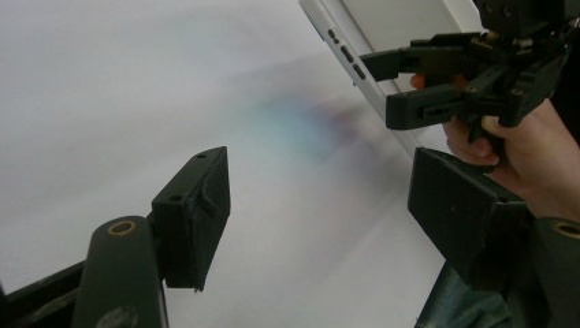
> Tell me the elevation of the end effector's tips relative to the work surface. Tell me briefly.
The tips are 103 mm up.
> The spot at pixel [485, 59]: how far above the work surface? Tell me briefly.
It's 123 mm up.
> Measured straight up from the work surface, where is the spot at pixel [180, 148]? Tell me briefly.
Its height is 0 mm.
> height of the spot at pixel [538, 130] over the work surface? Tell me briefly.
It's 128 mm up.
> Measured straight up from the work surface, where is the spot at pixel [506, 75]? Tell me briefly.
It's 135 mm up.
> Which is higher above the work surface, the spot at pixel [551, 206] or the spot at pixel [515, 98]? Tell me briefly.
The spot at pixel [515, 98] is higher.
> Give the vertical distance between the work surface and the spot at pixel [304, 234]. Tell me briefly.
It's 0 mm up.
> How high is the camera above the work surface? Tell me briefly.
It's 183 mm up.
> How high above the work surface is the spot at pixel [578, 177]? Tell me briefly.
It's 127 mm up.
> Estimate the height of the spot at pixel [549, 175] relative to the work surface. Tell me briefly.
Its height is 115 mm.
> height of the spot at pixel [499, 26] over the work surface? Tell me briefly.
Its height is 138 mm.
